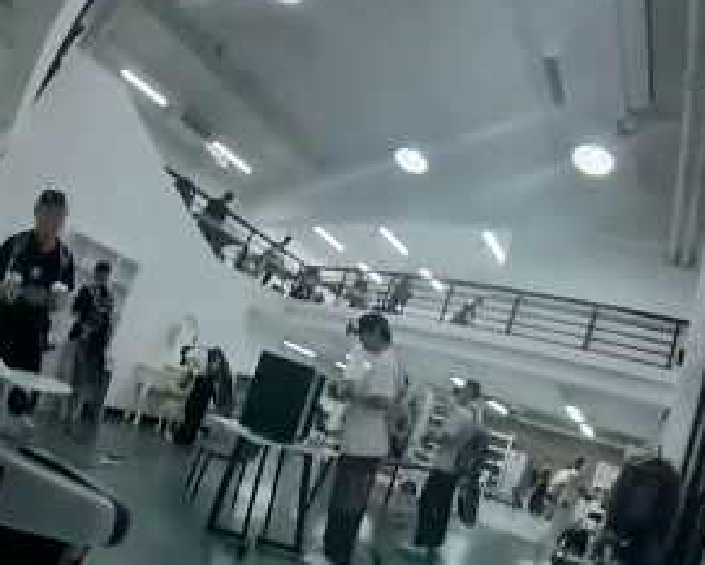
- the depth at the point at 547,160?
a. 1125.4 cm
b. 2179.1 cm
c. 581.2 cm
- c. 581.2 cm
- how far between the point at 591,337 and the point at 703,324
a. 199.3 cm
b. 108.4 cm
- a. 199.3 cm
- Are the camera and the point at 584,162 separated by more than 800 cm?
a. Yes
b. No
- b. No
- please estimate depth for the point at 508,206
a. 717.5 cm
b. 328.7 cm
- a. 717.5 cm
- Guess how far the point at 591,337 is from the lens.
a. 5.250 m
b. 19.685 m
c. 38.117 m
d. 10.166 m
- a. 5.250 m
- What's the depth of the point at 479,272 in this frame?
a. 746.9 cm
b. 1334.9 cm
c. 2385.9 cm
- a. 746.9 cm
